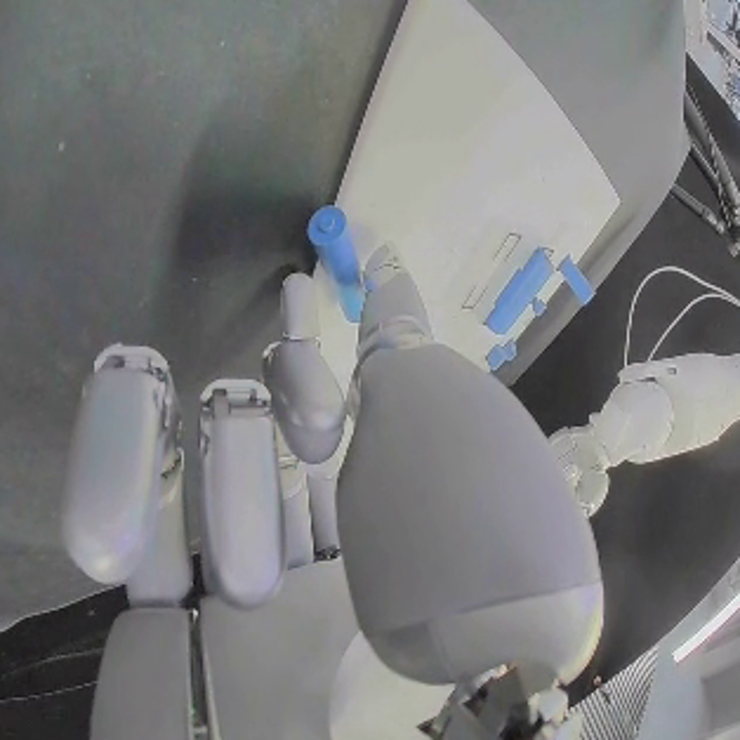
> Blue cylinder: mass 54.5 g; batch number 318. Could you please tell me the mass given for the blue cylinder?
54.5 g
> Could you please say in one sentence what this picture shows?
A grey robotic hand is holding a blue cylinder over a pale board with other blue pieces on it.
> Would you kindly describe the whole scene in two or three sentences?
A large grey robotic hand reaches up from the bottom of the view, with a blue cylinder at its fingertips. Beyond it is a pale board with several blue pieces and outlined slots, resting on a grey surface. Another white robotic part and thin white cables can be seen on the right.
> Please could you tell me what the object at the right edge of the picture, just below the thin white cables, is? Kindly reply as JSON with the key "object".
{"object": "white robotic arm or hand part"}
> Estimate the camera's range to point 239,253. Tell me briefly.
4.2 inches, roughly.
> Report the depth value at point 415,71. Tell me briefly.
About 3.4 inches.
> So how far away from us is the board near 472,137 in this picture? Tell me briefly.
Depth: 4.8 inches.
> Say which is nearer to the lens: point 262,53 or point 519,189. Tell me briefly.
Should be point 262,53.
